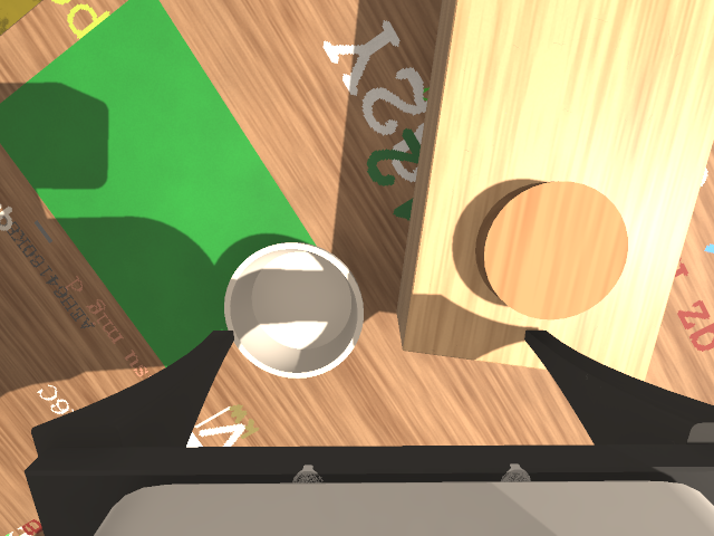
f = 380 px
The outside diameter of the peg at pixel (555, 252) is 4.3 centimeters.
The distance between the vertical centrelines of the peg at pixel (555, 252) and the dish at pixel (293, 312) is 9.6 centimeters.
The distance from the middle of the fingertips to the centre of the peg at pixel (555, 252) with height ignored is 6.1 centimeters.
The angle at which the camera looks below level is 79 deg.
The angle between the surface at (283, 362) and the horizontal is 80 deg.
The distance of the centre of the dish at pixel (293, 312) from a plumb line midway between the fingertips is 3.7 centimeters.
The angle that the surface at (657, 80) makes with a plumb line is 90 deg.
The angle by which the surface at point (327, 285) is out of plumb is 90 deg.
